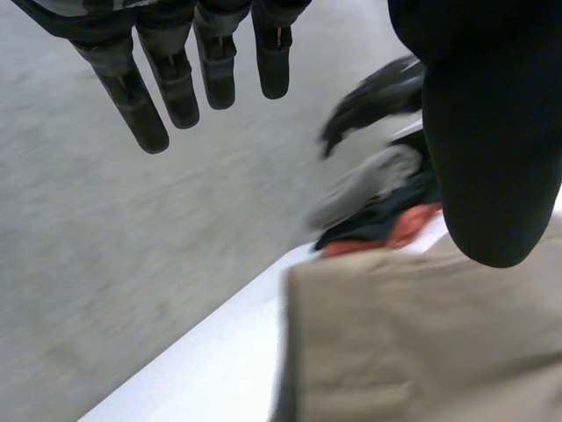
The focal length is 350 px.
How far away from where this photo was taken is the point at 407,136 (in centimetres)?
176.2

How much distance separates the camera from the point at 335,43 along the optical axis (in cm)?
157.8

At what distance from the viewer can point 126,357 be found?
2.065 ft

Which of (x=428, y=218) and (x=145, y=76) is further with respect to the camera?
(x=145, y=76)

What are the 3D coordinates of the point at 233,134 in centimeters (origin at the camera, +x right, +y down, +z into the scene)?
(-13.6, -22.3, 96.5)

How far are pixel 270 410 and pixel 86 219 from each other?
0.489m

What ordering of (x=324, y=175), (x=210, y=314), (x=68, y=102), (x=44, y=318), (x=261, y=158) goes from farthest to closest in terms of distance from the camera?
(x=324, y=175)
(x=261, y=158)
(x=210, y=314)
(x=68, y=102)
(x=44, y=318)

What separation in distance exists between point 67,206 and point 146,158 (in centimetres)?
19.5

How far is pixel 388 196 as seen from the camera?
2.127 ft

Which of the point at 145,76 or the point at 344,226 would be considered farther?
the point at 145,76

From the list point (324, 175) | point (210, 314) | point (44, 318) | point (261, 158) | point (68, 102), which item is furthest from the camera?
point (324, 175)

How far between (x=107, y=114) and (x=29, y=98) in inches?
5.31

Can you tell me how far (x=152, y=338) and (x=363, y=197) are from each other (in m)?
0.491

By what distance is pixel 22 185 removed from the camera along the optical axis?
0.575 meters

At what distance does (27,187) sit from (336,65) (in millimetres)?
1321

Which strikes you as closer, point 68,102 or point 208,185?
point 68,102

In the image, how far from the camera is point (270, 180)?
1.033m

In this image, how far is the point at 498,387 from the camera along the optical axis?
263mm

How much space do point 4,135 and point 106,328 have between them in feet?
1.221

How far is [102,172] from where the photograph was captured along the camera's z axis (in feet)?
2.220

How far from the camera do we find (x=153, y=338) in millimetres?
673

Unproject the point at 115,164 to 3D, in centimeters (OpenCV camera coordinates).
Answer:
(-34.0, -10.0, 70.1)

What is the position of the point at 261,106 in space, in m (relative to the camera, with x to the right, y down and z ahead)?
(-0.065, -0.337, 1.083)
